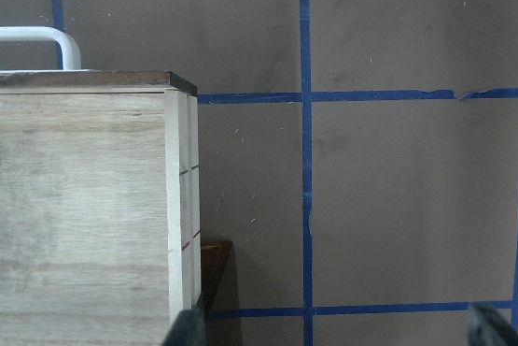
On which side should I place a label so it stays clear of the white handle @ (47, 32), right or left? Answer: right
If someone blew on the white handle @ (47, 32) from the side facing the middle of the photo, which way would it drift in the image, left or right? Answer: left
